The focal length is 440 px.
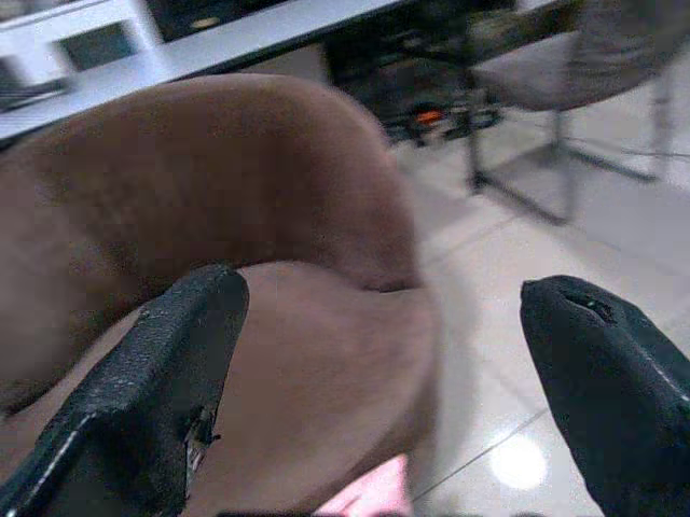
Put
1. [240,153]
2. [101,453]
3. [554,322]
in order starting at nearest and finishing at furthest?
[101,453] < [554,322] < [240,153]

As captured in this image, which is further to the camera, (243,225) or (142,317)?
(243,225)

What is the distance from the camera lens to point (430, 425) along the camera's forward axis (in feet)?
2.204

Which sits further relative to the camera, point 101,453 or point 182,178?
point 182,178

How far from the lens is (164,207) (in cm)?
84.2

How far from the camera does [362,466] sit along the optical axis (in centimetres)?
56.0

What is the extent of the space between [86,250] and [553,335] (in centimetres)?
90.5

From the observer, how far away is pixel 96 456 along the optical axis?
0.061 meters

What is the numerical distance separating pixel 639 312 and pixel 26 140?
3.417ft

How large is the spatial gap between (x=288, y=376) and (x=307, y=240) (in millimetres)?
275

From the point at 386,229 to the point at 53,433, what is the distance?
641mm

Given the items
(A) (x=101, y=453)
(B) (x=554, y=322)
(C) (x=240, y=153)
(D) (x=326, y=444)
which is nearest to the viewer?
(A) (x=101, y=453)

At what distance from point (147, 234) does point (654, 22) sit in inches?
47.58

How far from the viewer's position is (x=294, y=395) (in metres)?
0.607

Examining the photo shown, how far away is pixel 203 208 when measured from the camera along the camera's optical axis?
0.847m

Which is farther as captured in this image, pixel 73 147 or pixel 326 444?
pixel 73 147

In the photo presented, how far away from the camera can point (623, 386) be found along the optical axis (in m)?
0.069

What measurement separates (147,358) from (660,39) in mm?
1409

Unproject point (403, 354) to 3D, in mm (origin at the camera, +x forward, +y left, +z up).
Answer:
(649, -83, -141)

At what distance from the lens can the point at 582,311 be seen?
0.079 m

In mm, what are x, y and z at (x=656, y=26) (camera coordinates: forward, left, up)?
(1033, -722, 543)

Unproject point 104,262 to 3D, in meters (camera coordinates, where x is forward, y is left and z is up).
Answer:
(0.838, 0.459, -0.007)

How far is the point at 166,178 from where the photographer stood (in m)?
0.835
